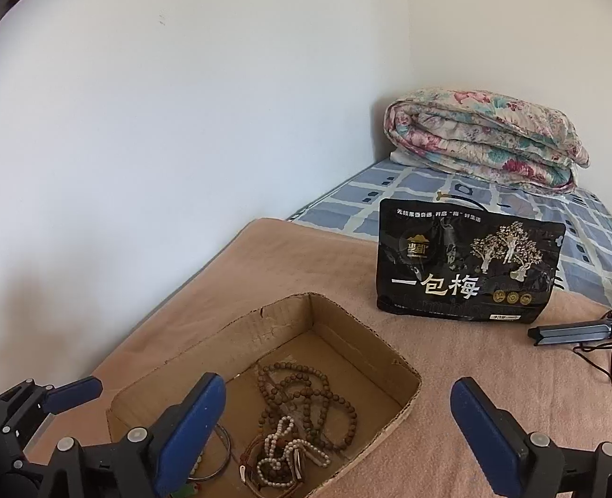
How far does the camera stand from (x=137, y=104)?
0.326 meters

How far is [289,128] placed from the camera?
0.623 metres

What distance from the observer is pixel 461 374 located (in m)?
0.263

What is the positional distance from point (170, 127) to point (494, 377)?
1.815 feet

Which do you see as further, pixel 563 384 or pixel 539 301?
pixel 539 301

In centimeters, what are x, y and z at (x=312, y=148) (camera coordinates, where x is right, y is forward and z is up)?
(1.3, 71.3, 25.8)

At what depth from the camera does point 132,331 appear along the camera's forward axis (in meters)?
0.388

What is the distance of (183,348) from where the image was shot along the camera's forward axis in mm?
341

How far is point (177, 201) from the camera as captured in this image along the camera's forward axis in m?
0.435

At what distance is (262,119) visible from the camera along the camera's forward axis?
0.548m

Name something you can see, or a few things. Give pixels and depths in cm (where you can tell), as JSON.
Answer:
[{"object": "blue checked sheet", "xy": [427, 187], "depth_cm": 78.3}, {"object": "shallow cardboard box", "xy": [366, 342], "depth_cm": 26.5}, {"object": "blue bangle", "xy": [224, 456]}, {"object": "brown wooden bead necklace", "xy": [304, 389]}, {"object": "black snack bag", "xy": [467, 262], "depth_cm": 30.6}, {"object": "folded floral quilt", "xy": [484, 138], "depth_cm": 79.5}]

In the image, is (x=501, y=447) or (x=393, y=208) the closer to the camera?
(x=501, y=447)

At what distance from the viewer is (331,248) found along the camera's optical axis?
0.498 m

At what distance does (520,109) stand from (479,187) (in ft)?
1.065

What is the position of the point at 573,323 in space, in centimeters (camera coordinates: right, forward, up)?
(36.0, 25.6, -8.5)

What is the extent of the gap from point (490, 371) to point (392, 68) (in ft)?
3.855

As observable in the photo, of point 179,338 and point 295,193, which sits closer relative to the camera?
point 179,338

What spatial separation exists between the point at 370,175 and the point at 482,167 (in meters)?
0.399
